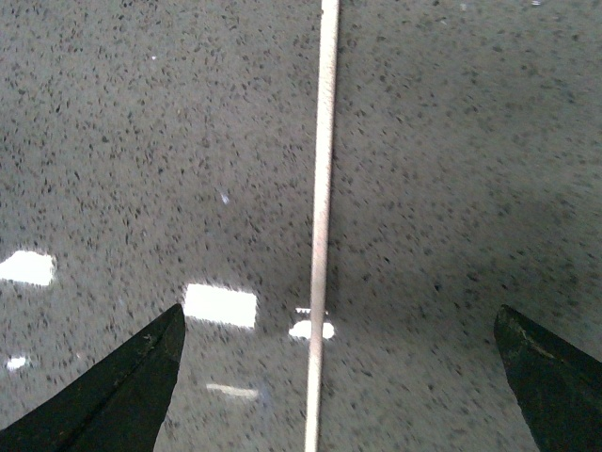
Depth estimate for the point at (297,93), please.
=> 155 mm
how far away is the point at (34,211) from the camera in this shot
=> 175 mm
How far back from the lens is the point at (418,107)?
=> 149 mm
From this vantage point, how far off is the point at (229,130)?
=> 160 mm
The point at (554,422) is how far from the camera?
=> 80 mm
